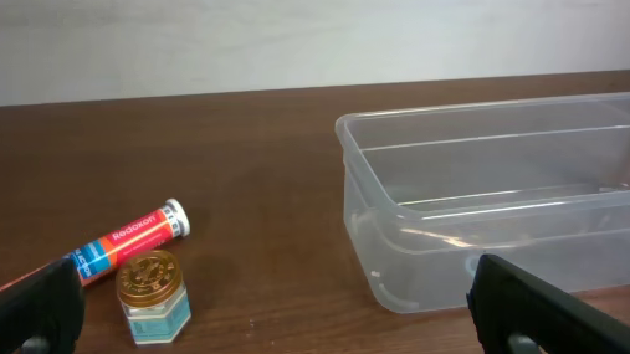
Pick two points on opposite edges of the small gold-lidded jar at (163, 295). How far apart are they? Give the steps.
True span ~ 3.9 cm
Edges: (122, 305), (186, 290)
Span in the image = sqrt((186 - 122)**2 + (305 - 290)**2) = 66 px
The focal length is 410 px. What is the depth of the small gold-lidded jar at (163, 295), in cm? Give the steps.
Depth = focal length * true span / span in the image = 410 * 3.9 / 66 = 24.2 cm
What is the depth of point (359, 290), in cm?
30.1
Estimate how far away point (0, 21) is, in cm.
53.7
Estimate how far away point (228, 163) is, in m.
0.453
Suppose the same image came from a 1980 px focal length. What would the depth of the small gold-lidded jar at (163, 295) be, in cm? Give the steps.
Depth = focal length * true span / span in the image = 1980 * 3.9 / 66 = 117.0 cm
